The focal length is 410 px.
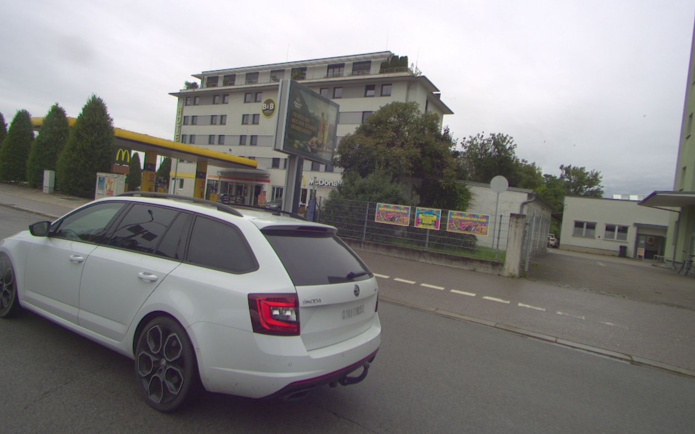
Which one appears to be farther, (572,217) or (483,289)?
(572,217)

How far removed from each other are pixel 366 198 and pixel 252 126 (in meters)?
42.2

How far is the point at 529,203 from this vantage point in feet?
56.2

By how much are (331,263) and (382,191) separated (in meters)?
12.0

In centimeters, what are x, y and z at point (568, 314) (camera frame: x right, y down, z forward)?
(440, 187, 827)

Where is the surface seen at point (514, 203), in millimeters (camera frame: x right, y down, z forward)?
(6907, -545, 17091)

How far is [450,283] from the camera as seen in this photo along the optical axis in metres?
10.1

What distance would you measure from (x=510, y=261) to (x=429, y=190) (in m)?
7.76

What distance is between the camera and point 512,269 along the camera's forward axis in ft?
37.6

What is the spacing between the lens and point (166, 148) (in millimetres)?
37788

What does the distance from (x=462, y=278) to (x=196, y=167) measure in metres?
54.0

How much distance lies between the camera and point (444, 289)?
9.54 meters

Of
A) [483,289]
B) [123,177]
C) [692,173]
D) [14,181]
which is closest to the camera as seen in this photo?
[483,289]

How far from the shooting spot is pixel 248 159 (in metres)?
53.0

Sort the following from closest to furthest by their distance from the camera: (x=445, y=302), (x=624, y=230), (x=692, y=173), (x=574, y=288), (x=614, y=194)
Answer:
(x=445, y=302) → (x=574, y=288) → (x=692, y=173) → (x=624, y=230) → (x=614, y=194)

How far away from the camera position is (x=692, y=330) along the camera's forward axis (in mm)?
7939

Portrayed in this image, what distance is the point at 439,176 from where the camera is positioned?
17933 millimetres

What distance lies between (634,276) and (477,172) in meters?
23.0

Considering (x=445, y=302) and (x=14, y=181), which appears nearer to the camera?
(x=445, y=302)

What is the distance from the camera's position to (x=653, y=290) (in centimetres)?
1215

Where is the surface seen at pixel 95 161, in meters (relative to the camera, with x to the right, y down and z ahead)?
(-15.47, -3.26, 24.28)

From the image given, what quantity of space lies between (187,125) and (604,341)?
61488 millimetres

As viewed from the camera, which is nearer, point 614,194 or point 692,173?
point 692,173
